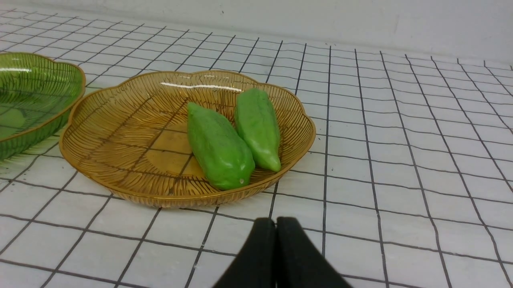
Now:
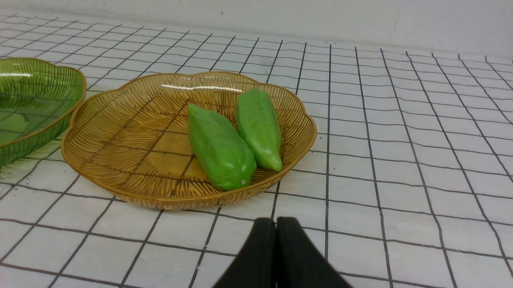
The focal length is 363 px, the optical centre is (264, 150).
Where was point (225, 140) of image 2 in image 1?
[224, 139]
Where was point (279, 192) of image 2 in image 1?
[277, 192]
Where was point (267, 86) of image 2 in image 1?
[266, 86]
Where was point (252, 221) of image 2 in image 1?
[251, 220]
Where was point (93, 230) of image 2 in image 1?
[90, 227]
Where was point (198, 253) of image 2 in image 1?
[195, 252]
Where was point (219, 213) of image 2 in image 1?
[216, 213]
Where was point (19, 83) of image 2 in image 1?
[18, 78]
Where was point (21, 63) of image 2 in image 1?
[20, 58]
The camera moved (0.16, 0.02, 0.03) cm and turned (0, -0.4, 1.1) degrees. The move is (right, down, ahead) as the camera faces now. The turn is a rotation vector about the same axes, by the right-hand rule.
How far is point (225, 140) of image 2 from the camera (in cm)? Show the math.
Same point in image 1: (224, 139)
Lens distortion: small
Without the rotation = (224, 139) rotated by (0, 0.4, -1.1) degrees = (226, 140)
Shift in x = 226 − 225 = 1 px, too small to triangulate
Depth ≈ 33.4 cm
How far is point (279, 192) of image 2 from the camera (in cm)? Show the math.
Same point in image 1: (277, 192)
Lens distortion: small
Without the rotation = (277, 192) rotated by (0, 0.4, -1.1) degrees = (280, 192)
Shift in x = 280 − 279 = 1 px, too small to triangulate
Depth ≈ 34.8 cm
